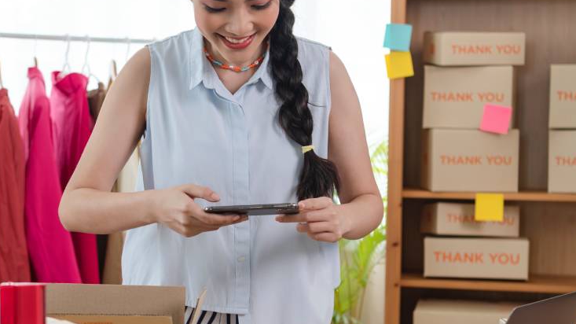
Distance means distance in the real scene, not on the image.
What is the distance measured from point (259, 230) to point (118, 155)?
1.03 ft

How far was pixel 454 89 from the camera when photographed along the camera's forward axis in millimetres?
3231

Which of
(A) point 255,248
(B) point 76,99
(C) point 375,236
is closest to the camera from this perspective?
(A) point 255,248

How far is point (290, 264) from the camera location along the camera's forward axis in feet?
5.56

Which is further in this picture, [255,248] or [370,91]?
[370,91]

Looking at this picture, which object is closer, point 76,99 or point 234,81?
point 234,81

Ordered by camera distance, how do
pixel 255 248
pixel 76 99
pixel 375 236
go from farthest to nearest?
pixel 375 236 > pixel 76 99 > pixel 255 248

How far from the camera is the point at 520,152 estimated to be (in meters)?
3.50

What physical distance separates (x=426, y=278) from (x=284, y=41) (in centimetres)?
181

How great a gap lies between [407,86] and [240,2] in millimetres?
2056

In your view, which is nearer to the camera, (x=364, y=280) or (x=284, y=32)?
(x=284, y=32)

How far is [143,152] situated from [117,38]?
1.88m

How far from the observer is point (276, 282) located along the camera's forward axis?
1.68 m

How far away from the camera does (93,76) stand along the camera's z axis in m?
3.43

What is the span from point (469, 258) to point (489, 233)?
12 centimetres

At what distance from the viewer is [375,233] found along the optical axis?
3765mm

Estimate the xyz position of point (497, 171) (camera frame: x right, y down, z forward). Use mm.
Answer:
(757, 33, 3218)

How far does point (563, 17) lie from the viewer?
347cm

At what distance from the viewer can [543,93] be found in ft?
11.4

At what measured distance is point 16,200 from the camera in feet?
9.75

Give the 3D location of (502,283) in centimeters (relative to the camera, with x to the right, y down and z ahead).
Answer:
(79, 45, 327)

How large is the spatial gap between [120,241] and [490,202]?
4.43 feet

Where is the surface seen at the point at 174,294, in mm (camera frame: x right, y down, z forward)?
(-165, 193, 1256)
